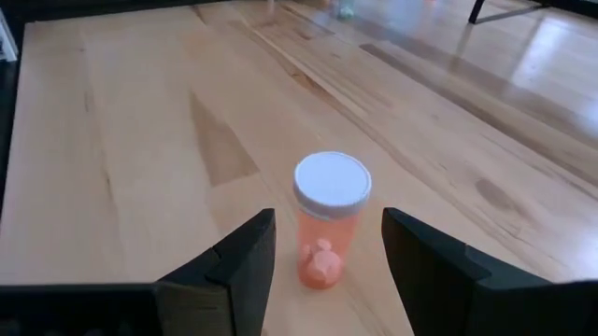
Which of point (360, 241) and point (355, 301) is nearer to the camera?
point (355, 301)

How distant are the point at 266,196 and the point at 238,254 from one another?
0.343 feet

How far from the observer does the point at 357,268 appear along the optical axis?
14.4 centimetres

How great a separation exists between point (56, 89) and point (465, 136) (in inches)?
13.02

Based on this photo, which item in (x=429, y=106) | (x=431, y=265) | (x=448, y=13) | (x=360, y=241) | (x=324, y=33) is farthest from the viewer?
(x=448, y=13)

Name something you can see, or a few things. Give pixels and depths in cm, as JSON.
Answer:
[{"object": "salmon-pink medicine bottle", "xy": [331, 219], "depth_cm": 9.8}]

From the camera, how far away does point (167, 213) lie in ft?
0.534

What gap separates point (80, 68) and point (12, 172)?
139 millimetres

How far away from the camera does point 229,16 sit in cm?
39.4

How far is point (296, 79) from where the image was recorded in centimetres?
27.7

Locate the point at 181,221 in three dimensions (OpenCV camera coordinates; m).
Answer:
(-0.065, 0.029, 0.159)

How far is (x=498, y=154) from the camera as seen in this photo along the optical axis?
0.212 m

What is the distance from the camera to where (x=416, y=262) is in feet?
0.261

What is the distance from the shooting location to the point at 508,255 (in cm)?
15.3

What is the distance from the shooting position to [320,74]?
0.945 ft

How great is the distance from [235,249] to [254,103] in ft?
0.622

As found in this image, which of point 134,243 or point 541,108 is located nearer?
point 134,243

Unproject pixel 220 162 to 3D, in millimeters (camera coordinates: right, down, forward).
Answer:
(-54, -3, 193)
